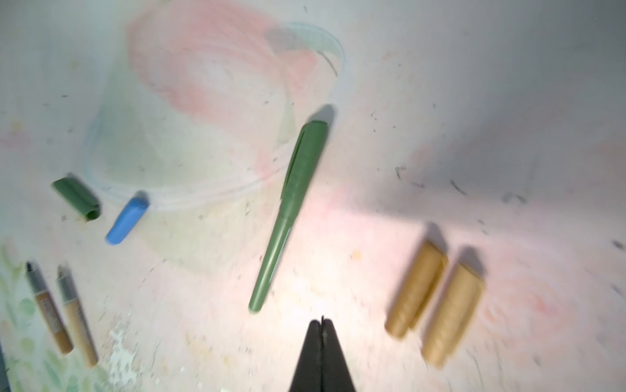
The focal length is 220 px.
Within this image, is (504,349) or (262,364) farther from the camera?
(262,364)

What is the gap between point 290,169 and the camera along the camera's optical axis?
0.142 m

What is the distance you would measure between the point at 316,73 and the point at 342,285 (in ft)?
0.417

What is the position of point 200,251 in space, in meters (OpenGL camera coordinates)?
(-0.101, -0.037, -0.188)

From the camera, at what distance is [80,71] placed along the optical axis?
7.91 inches

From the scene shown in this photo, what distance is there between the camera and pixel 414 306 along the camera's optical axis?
0.410 feet

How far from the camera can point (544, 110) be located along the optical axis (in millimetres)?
102

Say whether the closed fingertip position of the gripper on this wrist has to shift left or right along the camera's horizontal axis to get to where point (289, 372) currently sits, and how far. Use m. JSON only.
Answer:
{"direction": "left", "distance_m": 0.023}

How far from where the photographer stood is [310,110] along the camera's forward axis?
0.452ft

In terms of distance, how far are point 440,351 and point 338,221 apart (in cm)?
8.9

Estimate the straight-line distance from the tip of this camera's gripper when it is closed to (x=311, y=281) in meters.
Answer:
0.063

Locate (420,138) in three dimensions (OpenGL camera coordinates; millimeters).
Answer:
(56, 34, -120)

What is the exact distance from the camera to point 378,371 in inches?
5.95

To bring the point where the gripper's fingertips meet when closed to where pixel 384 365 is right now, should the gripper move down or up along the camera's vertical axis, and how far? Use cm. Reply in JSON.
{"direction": "down", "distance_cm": 5.0}

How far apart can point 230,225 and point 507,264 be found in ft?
0.587

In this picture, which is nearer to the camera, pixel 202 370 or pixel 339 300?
pixel 339 300

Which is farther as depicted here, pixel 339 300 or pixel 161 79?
pixel 161 79

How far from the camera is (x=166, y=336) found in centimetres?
22.2

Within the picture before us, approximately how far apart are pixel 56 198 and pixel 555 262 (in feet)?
1.429

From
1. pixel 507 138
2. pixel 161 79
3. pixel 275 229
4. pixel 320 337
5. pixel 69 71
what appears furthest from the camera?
pixel 69 71

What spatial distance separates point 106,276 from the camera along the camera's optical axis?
0.240 metres

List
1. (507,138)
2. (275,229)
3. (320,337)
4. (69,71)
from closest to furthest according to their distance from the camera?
(320,337), (507,138), (275,229), (69,71)

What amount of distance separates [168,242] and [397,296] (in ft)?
0.642

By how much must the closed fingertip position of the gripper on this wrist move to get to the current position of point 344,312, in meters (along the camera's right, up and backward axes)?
(0.019, -0.018, -0.058)

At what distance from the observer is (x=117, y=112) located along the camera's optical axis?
7.63 inches

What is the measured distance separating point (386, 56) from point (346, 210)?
0.274 feet

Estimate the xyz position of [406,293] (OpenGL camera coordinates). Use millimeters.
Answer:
(50, -47, -126)
